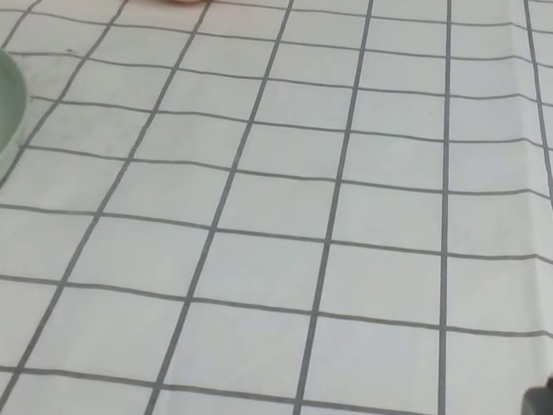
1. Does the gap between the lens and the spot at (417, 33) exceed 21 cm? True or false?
True
